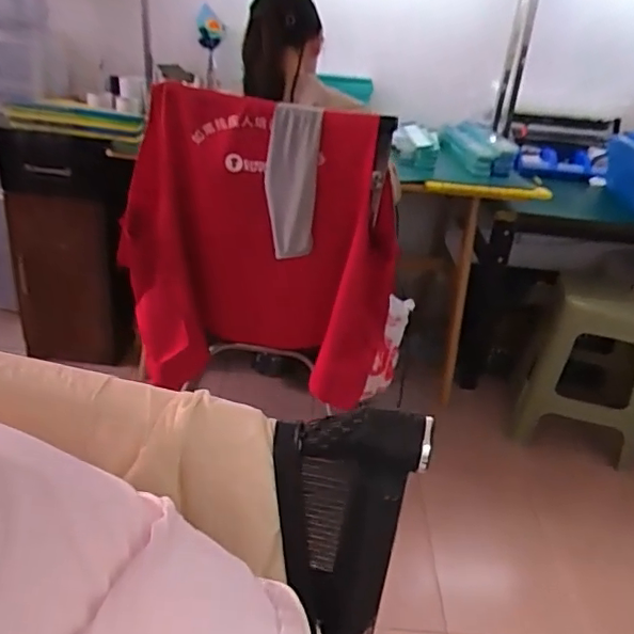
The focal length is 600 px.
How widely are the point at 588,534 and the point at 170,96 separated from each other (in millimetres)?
1452

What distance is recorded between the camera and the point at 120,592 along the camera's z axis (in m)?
0.170

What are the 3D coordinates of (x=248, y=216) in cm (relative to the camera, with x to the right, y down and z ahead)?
(-14.3, -20.9, 125.2)

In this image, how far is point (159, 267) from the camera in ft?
4.157

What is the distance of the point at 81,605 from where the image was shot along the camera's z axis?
163mm

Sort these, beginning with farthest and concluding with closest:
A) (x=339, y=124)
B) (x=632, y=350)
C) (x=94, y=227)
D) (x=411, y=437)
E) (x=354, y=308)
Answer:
1. (x=632, y=350)
2. (x=94, y=227)
3. (x=354, y=308)
4. (x=339, y=124)
5. (x=411, y=437)

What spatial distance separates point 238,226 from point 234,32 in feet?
4.122

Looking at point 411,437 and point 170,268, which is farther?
point 170,268

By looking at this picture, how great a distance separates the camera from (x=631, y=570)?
1.460 m

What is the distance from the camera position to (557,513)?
162.4 centimetres

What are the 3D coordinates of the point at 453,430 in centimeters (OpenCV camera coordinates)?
(42.0, 35.1, 186.5)

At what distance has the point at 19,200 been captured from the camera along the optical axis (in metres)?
1.752

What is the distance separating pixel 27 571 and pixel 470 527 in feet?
5.524

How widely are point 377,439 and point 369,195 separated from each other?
1032mm

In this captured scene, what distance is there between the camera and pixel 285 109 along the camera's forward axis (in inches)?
46.84

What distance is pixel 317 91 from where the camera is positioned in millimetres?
1454

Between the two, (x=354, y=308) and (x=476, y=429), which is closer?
(x=354, y=308)

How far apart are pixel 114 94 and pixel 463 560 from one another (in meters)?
1.840

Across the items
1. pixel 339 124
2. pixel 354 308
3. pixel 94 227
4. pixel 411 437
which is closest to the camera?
pixel 411 437

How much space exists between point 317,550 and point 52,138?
1.694 m

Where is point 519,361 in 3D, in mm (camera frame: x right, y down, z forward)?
(697, 153, 2080)

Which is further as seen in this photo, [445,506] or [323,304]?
[445,506]

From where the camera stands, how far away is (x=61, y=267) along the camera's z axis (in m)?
1.777
